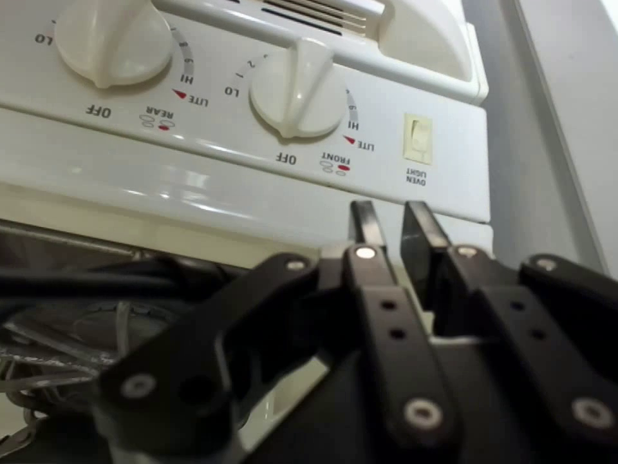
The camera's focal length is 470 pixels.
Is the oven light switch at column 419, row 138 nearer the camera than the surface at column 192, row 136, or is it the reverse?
surface at column 192, row 136
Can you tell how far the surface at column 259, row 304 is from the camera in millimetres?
102
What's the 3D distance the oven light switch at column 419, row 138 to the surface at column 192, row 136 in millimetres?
130
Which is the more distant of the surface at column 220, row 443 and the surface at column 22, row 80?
surface at column 22, row 80
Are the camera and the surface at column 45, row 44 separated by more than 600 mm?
Nope.
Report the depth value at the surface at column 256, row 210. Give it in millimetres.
226
